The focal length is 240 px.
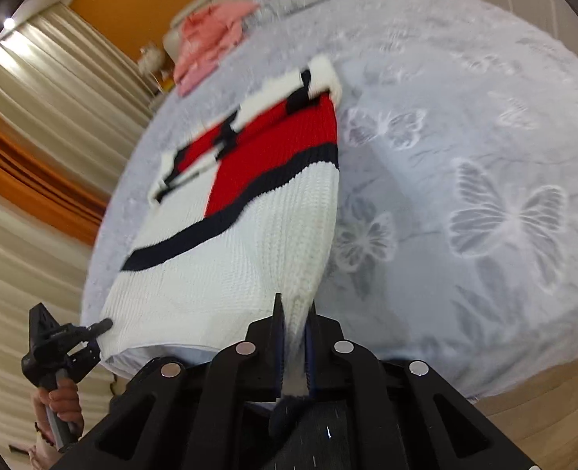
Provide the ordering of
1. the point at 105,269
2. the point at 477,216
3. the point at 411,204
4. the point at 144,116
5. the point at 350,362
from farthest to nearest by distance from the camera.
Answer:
the point at 144,116 > the point at 105,269 > the point at 411,204 > the point at 477,216 > the point at 350,362

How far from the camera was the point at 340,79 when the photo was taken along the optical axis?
372 millimetres

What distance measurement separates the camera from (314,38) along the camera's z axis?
551mm

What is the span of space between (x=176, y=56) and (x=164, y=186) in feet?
5.588

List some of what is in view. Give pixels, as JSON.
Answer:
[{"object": "pink garment", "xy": [211, 37]}]

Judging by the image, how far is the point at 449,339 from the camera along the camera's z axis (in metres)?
0.150

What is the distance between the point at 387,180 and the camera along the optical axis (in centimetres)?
24.2

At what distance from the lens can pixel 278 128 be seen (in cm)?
34.8

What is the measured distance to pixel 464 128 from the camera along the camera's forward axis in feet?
0.700

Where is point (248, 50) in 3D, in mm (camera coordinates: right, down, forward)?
(-182, -818, 838)

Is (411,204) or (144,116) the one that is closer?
(411,204)

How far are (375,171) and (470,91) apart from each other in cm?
20.8

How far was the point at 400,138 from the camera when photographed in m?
0.255

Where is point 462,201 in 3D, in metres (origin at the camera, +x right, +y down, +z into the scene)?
(0.165, -0.033, 0.188)

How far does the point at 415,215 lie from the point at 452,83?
241 mm

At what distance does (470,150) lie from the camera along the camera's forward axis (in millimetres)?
201

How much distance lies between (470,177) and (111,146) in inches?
81.21

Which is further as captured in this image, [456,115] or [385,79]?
[385,79]
